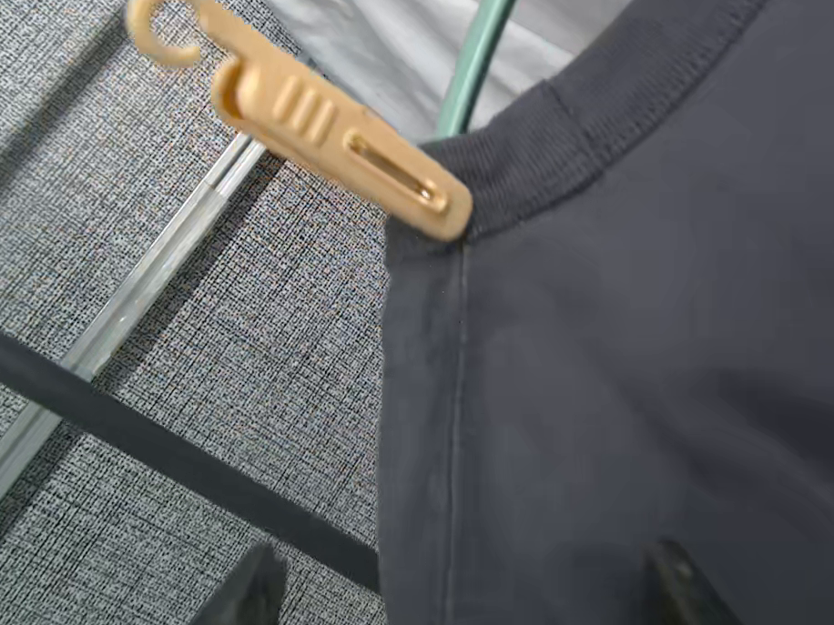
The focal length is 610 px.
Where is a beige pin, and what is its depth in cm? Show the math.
Position in the image: (338, 139)
Endpoints: (270, 150), (322, 77)
Size in pixels = sqrt((322 - 270)^2 + (150 - 77)^2) = 90 px
True size: about 1.3 cm
Depth = focal length * true size / size in pixels = 610 * 1.3 / 90 = 8.8 cm
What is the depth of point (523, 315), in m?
0.11
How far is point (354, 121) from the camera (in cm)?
9.6
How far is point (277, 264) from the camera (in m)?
0.65
